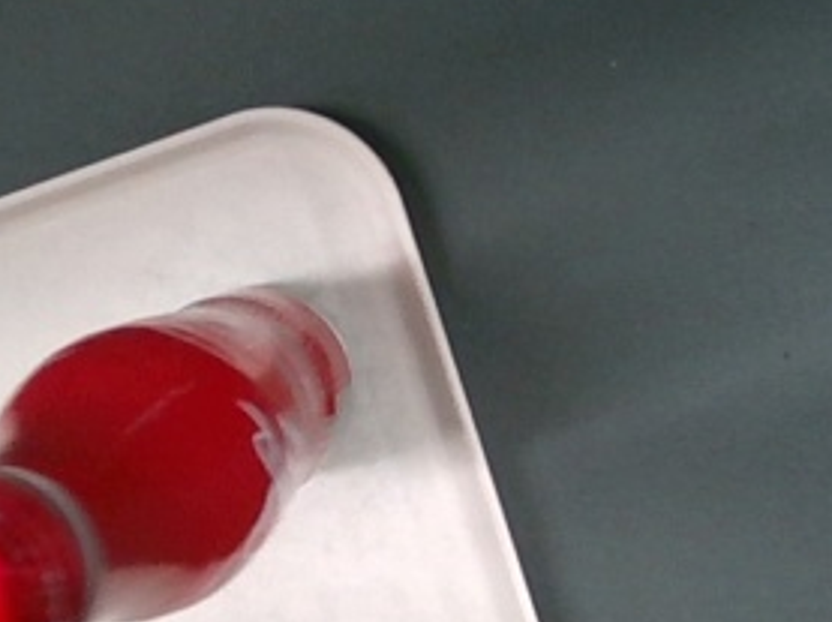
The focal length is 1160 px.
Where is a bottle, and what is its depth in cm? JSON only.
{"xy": [148, 452], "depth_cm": 17.1}
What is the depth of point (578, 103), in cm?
29.5
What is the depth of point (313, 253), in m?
0.305
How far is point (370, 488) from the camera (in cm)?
31.2
